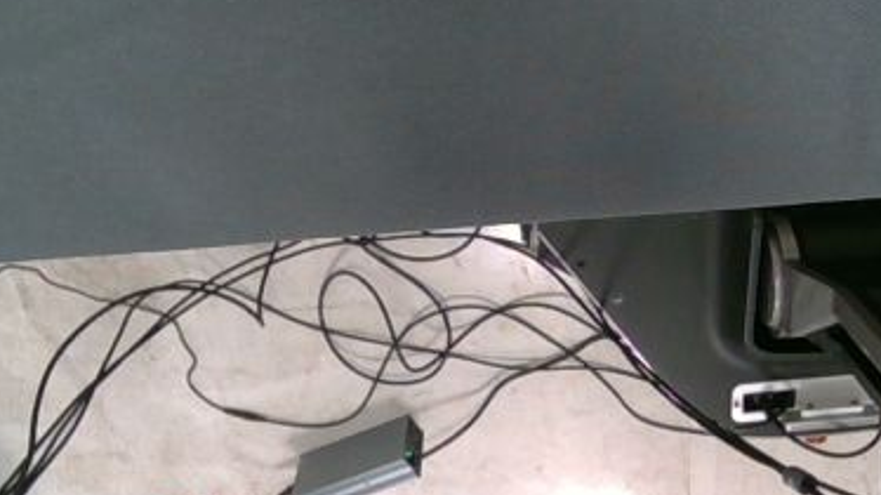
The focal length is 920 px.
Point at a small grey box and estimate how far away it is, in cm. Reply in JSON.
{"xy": [378, 458], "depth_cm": 139.7}
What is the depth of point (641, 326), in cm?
95.8
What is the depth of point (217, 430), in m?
1.44
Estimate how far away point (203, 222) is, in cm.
22.5
